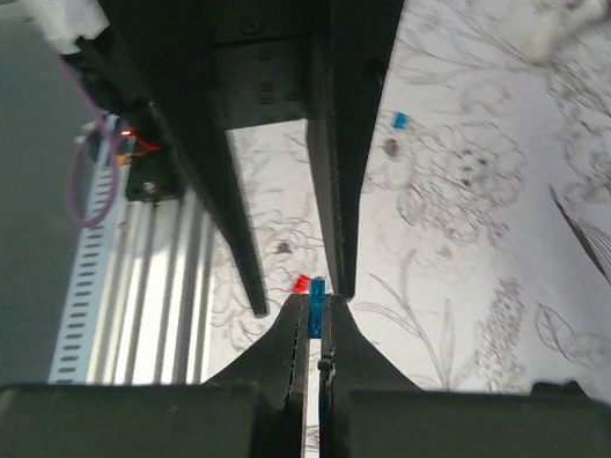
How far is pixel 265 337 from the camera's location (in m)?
0.102

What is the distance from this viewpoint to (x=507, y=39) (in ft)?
1.674

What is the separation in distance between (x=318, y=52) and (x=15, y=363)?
1.562 feet

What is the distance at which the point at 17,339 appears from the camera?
0.472 m

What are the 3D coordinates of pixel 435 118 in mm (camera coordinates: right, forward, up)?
(138, 483, 117)

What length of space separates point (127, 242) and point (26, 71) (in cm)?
37.3

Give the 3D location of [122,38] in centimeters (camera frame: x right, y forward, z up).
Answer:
(-4.4, 11.1, 4.5)

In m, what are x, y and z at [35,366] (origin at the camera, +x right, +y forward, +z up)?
(-0.270, 0.453, -0.137)

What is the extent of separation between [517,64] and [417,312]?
0.302 m

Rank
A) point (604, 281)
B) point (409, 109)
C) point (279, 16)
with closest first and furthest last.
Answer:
1. point (279, 16)
2. point (604, 281)
3. point (409, 109)

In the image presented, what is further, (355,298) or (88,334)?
(88,334)

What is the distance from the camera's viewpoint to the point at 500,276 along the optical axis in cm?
39.4

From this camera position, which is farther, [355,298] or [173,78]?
[355,298]

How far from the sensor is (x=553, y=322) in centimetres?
36.7

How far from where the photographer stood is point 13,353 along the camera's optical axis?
0.465 metres

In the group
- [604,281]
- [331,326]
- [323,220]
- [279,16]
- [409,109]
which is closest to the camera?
[331,326]

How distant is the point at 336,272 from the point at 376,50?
0.237 ft

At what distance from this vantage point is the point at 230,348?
1.371 feet

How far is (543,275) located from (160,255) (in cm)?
37.1

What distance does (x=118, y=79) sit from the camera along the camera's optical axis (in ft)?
1.521

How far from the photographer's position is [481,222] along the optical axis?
1.379ft

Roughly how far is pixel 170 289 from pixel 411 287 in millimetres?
237

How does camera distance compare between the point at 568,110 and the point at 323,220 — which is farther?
the point at 568,110
